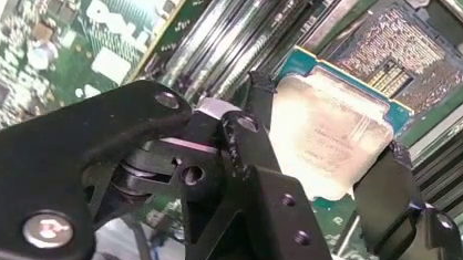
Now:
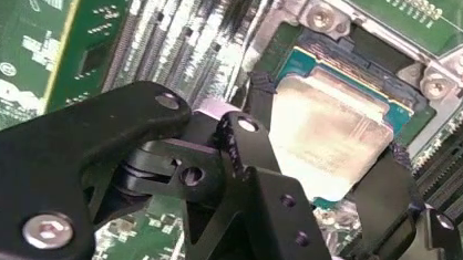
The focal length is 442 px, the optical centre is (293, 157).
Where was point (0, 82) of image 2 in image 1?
[94, 1]
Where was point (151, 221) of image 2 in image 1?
hidden
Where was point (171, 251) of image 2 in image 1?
hidden
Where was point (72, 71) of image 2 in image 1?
out of view
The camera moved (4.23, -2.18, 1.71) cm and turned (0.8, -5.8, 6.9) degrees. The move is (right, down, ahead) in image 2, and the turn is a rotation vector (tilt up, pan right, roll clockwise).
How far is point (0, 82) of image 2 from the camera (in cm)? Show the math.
Match in image 1: (94, 1)
Lens distortion: small
With the camera's turn undone = (94, 1) rotated by (-0.8, 5.8, -6.9) degrees = (130, 35)
Parallax in x = 130 - 0 = 130 px
Pixels from centre = 130 - 293 = -163 px
Depth = (focal length * move right - pixels from centre * move ahead) / parallax = (442 * 4.23 - (-163) * 1.71) / 130 = (1869.66 - (-278.73)) / 130 = 2148.39 / 130 = 16.5 cm
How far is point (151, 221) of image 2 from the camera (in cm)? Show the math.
Match in image 1: hidden, so can't triangulate
Depth ≈ 20.0 cm
